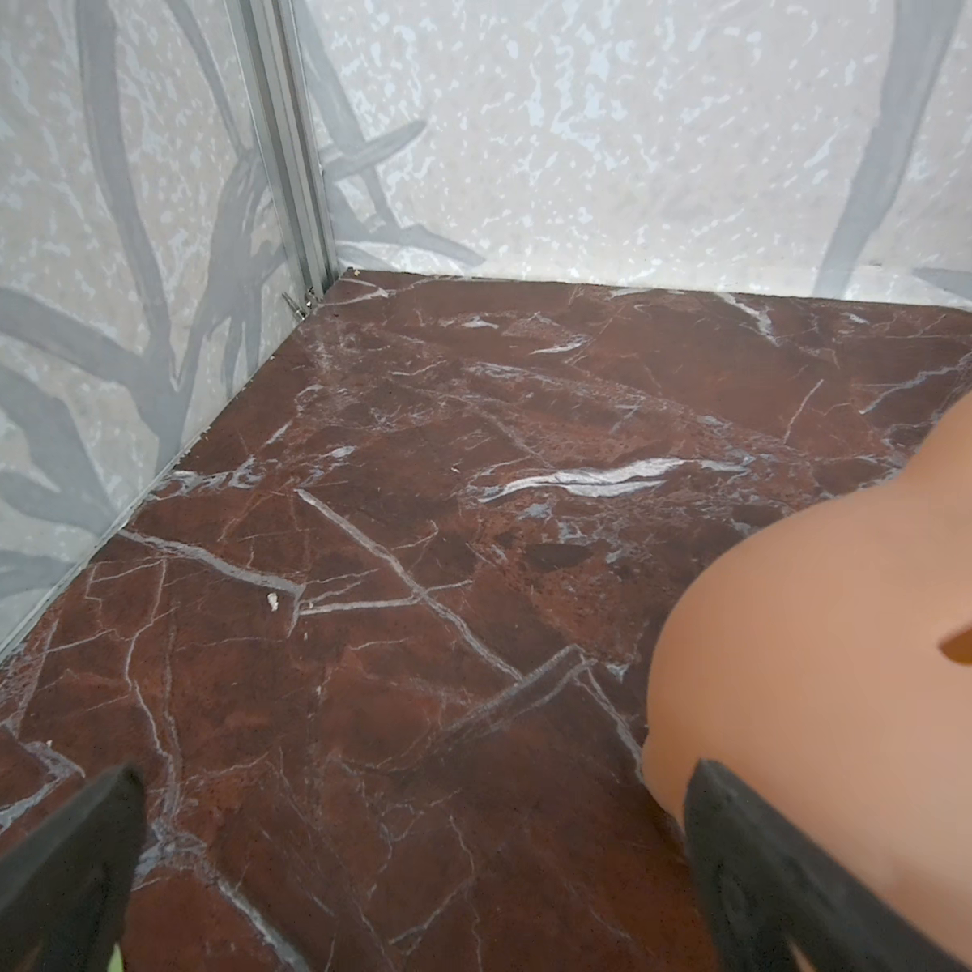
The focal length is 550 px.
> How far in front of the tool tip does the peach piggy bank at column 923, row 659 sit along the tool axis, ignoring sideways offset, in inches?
0.3 in
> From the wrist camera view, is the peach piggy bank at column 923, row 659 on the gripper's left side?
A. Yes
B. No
B.
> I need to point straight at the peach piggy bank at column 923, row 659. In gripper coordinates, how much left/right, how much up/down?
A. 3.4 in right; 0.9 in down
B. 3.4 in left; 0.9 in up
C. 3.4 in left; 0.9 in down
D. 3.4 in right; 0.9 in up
D.
